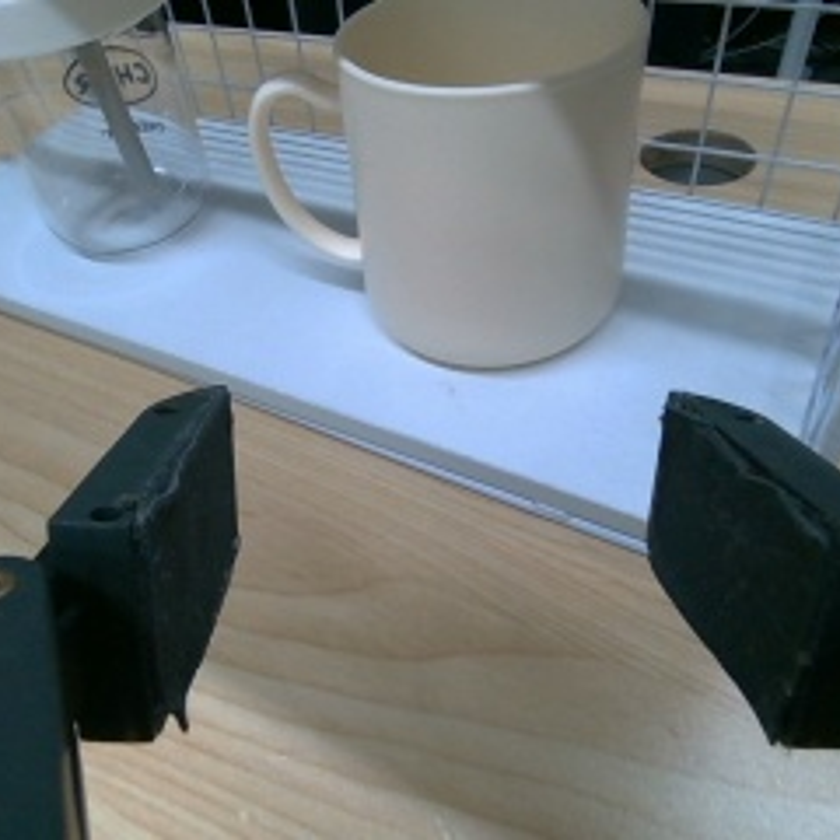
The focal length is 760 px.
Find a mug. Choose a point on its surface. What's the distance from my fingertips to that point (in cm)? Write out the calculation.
Where the fingertips would meet: at (444, 464), depth: about 11.2 cm
Mug: at (484, 92), depth: about 17.4 cm
Forward = object depth - fingertip depth = 17.4 - 11.2 = 6.2 cm
Right of the fingertips: about 1.4 cm
Down from the fingertips: about -8.1 cm
Total distance = sqrt(forward^2 + right^2 + down^2) = sqrt(6.2^2 + 1.4^2 + (-8.1)^2) = 10.3 cm
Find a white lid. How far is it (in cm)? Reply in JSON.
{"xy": [1, 36], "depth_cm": 23.5}
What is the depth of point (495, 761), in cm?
17.7
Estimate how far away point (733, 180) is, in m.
0.33
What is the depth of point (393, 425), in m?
0.23
